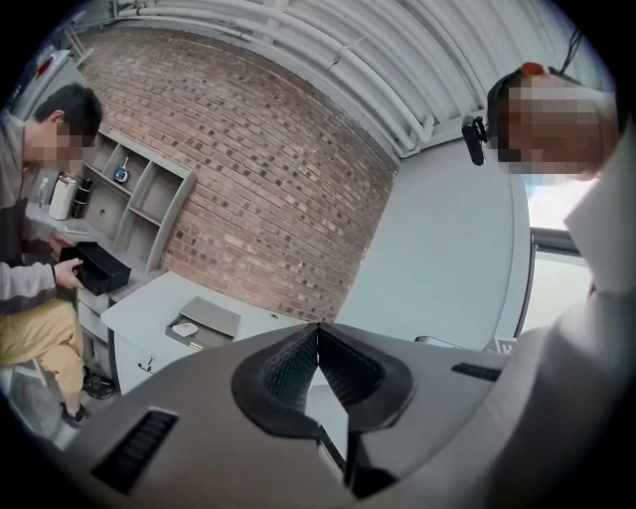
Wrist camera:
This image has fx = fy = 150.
Query: Point column 290, row 313 is how far from the camera?
Result: 1041 mm.
Query: point column 226, row 354 or point column 336, row 113 nearer to camera
Result: Point column 226, row 354.
Query: Estimate the true distance between point column 290, row 313 and point column 278, row 326.
Result: 208 mm.
Query: Where along the depth axis is point column 240, row 220, counting from the camera?
Result: 836 mm.
Query: Find the distance between point column 226, row 354 and point column 395, row 131.
Result: 1613 mm.
Query: How far is point column 240, row 220 from point column 336, row 113?
Result: 1209 mm.
Query: Distance of point column 278, row 326 from the lens?
Result: 837 mm.
